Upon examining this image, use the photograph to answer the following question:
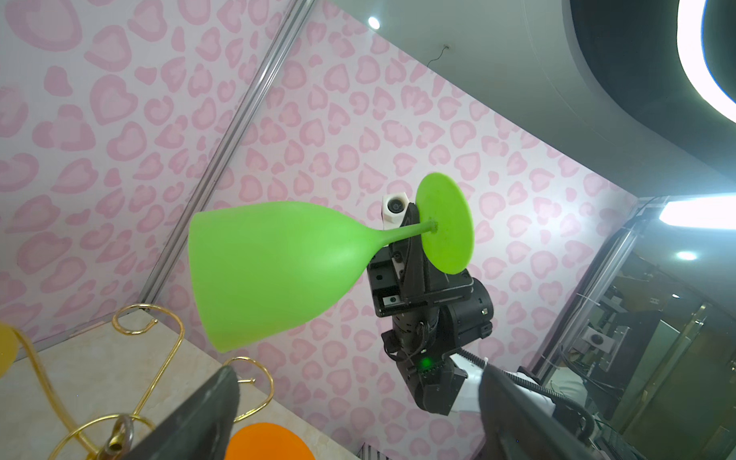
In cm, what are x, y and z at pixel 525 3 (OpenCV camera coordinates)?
(93.9, -127.2, 164.8)

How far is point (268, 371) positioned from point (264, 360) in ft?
0.112

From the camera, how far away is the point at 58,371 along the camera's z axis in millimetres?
459

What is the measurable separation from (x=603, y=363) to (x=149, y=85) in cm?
113.3

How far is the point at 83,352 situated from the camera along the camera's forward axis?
51.3cm

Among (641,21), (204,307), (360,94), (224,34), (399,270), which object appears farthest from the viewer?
(641,21)

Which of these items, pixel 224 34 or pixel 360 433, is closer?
pixel 224 34

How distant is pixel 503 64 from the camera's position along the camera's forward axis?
2135 mm

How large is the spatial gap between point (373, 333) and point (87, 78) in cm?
75.7

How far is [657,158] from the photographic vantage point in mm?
2203

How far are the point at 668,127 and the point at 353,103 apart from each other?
2.503 meters

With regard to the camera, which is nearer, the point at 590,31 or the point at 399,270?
the point at 399,270

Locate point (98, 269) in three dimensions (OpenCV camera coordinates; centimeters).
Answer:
(-57.4, 7.8, 54.5)

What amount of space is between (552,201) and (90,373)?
3.653 ft

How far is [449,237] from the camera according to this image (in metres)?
0.204

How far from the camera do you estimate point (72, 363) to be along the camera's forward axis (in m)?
0.485

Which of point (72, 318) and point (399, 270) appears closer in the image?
point (399, 270)

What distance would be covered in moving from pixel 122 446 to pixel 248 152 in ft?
2.254

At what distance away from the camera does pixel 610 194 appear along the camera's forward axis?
749 mm

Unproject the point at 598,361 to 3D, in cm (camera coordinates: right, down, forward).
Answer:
(57.6, 30.9, 70.7)

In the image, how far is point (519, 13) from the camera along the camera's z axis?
5.654 ft

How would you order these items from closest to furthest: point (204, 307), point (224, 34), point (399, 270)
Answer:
point (204, 307)
point (399, 270)
point (224, 34)

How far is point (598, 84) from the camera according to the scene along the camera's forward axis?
1.910 m
